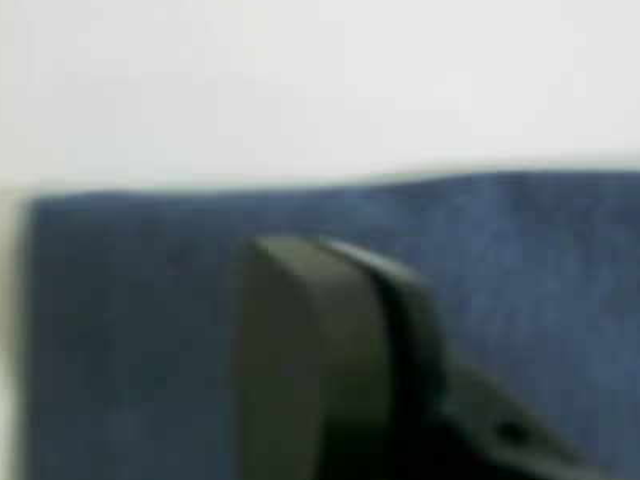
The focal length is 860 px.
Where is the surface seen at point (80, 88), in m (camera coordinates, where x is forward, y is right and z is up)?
(0.187, -0.052, 0.033)

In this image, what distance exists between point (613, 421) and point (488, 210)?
0.050 m

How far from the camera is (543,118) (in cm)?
20.5

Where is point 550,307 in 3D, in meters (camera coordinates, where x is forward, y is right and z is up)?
(0.195, 0.045, -0.015)

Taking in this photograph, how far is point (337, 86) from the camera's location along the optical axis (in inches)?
7.80

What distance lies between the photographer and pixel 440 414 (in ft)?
0.283

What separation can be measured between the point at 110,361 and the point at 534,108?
0.342ft

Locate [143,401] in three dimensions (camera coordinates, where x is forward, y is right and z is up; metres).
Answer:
(0.173, -0.036, -0.033)

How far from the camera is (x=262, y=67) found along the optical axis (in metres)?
0.196

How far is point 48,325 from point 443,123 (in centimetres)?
9.4

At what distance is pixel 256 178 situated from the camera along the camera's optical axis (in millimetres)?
191

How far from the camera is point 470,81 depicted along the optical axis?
0.668 feet

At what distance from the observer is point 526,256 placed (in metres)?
0.196

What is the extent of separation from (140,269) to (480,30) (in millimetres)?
89

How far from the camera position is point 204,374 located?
0.177 meters

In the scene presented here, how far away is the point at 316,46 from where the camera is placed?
19.9 cm
